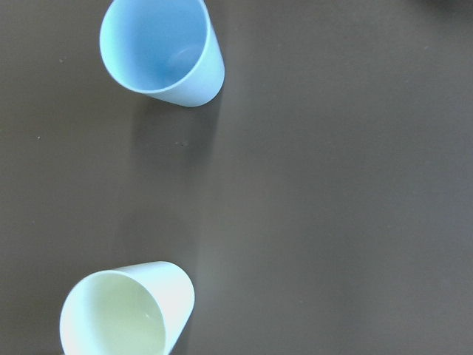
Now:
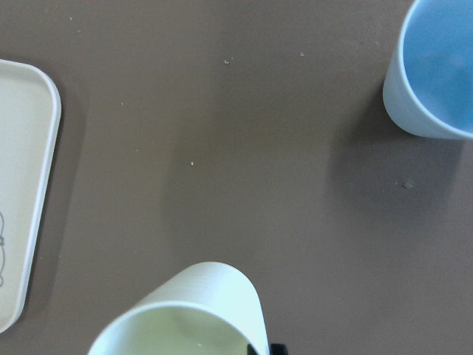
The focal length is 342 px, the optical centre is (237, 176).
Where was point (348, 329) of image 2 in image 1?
[148, 255]
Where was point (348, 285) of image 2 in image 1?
[147, 222]
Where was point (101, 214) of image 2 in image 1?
out of view
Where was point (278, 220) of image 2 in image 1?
[99, 176]
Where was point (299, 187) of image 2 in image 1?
[112, 150]
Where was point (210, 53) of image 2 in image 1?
[50, 55]
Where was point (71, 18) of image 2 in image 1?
out of view
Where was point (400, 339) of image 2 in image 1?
[184, 259]
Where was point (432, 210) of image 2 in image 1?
[201, 160]
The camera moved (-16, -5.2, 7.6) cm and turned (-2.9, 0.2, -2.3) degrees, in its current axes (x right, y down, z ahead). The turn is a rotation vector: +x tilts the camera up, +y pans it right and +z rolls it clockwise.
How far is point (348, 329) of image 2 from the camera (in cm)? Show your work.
Match in image 1: (148, 255)
Lens distortion: small
With the camera's turn undone = (148, 255) rotated by (2.9, -0.2, 2.3) degrees = (145, 233)
Shift in x = 145 − 348 = -203 px
Pixels from centre = 145 − 237 = -92 px
Depth = (focal length × move right − pixels from centre × move ahead) ÷ shift = (342 × (-16) − (-92) × 7.6) ÷ (-203) = (-5472 − (-699.2)) ÷ (-203) = -4772.8 ÷ (-203) = 23.5 cm
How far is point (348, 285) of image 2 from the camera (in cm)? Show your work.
Match in image 1: (147, 222)
Lens distortion: small
With the camera's turn undone = (147, 222) rotated by (2.9, -0.2, 2.3) degrees = (145, 201)
Shift in x = 145 − 348 = -203 px
Pixels from centre = 145 − 237 = -92 px
Depth = (focal length × move right − pixels from centre × move ahead) ÷ shift = (342 × (-16) − (-92) × 7.6) ÷ (-203) = (-5472 − (-699.2)) ÷ (-203) = -4772.8 ÷ (-203) = 23.5 cm
